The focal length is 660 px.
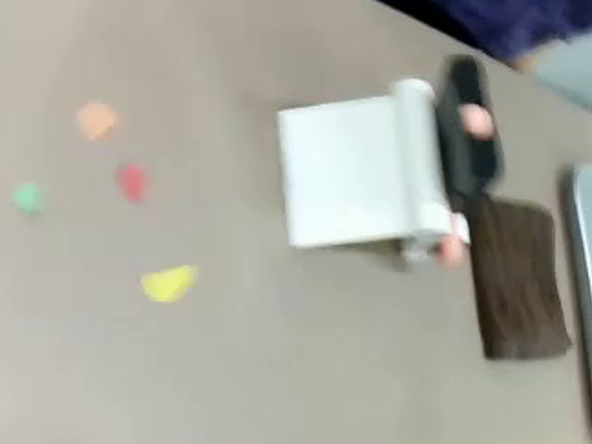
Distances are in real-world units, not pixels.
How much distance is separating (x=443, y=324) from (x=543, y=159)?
304mm

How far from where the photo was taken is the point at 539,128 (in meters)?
0.763

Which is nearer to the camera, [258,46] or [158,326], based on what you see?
[158,326]

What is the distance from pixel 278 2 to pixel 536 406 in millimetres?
466

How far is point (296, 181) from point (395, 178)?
0.234 ft

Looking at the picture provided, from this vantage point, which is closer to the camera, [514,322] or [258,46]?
[258,46]

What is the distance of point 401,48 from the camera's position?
0.607 m

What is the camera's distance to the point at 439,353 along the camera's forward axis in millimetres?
548

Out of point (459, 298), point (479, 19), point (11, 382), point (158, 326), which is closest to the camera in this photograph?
point (11, 382)

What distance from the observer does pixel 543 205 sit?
724 mm

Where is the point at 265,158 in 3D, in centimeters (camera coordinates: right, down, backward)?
(-2.2, -4.6, -47.3)

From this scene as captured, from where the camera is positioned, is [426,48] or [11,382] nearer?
[11,382]

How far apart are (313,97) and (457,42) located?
249 millimetres

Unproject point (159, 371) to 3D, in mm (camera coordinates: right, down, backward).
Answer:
(-82, 88, -381)

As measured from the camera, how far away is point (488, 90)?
2.295 ft

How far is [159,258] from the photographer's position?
0.400 metres

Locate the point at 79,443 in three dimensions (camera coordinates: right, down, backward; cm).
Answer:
(-12.2, 11.9, -33.9)

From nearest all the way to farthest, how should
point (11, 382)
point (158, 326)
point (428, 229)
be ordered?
point (11, 382)
point (158, 326)
point (428, 229)

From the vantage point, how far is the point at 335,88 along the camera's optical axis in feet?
1.759

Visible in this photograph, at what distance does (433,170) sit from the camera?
0.442 meters

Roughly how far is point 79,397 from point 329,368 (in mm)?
189

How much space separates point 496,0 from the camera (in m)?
0.648

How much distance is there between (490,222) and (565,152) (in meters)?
0.244
